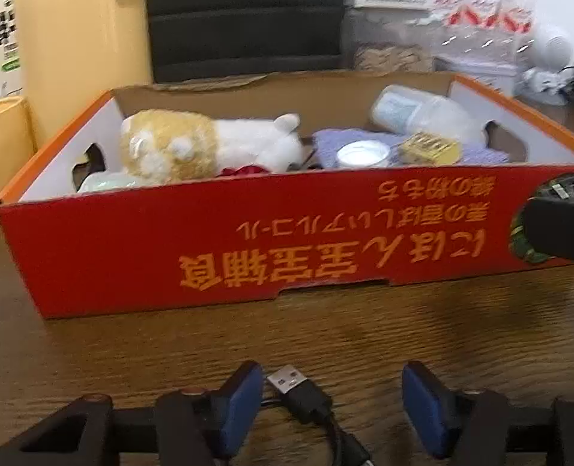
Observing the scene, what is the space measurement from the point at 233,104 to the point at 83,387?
0.932 feet

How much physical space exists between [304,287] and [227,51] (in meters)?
0.382

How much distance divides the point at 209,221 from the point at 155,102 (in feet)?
0.768

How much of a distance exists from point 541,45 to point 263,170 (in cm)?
56.9

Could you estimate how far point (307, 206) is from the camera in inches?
7.71

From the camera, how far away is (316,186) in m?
0.190

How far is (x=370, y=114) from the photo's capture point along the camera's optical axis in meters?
0.408

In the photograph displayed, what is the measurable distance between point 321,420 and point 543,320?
0.428 feet

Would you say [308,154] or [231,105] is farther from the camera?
[231,105]

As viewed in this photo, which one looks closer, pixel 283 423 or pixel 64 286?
pixel 283 423

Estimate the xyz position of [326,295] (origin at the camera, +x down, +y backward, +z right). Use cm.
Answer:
(3.2, -22.7, 2.0)

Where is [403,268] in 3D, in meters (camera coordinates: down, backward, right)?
(0.018, -0.223, 0.059)

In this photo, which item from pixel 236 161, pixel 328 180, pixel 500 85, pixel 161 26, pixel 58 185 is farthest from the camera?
pixel 500 85

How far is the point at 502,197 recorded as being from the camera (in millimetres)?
204

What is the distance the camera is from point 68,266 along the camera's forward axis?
0.654ft

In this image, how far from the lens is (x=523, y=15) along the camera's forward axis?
1.826ft

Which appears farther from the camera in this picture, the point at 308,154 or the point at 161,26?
the point at 161,26

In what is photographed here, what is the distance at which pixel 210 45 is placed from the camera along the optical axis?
505 millimetres

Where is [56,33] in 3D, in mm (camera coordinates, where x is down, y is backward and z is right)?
(-183, -345, -215)

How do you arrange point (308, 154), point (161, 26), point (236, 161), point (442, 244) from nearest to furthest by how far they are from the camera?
point (442, 244), point (236, 161), point (308, 154), point (161, 26)

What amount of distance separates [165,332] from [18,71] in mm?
409

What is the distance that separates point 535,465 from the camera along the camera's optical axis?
130 mm

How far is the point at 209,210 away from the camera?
191mm
